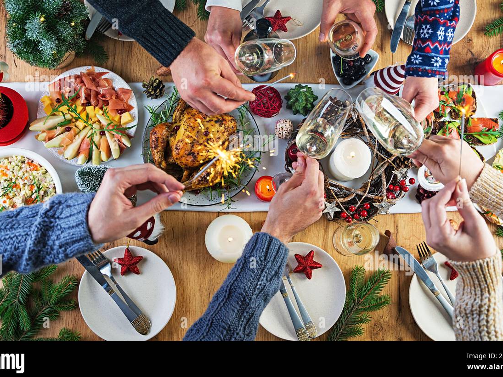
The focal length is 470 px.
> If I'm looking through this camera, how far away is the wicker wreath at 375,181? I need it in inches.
Roughly 39.6 in.
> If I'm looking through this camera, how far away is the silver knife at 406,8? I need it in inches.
Roughly 42.0 in.
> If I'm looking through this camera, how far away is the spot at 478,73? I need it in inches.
Roughly 43.0 in.
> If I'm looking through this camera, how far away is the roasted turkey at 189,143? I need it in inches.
Roughly 36.8 in.
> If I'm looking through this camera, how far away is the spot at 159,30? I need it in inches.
Roughly 34.0 in.
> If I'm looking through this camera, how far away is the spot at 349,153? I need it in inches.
Roughly 39.0 in.
